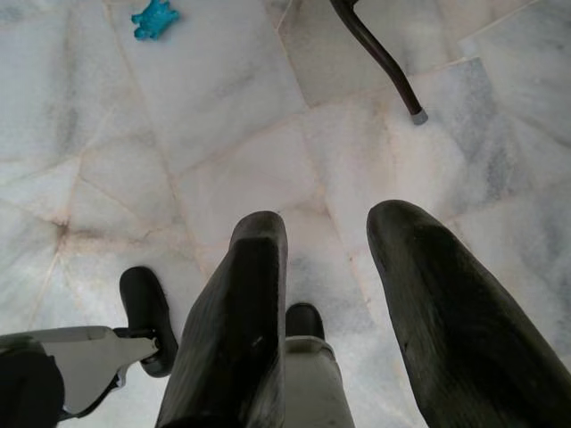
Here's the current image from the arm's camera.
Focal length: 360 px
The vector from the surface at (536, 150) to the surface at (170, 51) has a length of 69.2 centimeters.
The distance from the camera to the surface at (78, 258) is 64.9 centimeters.
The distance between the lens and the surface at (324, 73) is 66.6 centimeters.
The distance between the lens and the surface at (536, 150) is 63.0 centimeters.
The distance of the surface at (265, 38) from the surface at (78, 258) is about 53.5 centimeters.
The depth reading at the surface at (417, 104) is 62.7 centimeters.
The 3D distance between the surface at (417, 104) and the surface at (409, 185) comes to 14.2 centimeters.
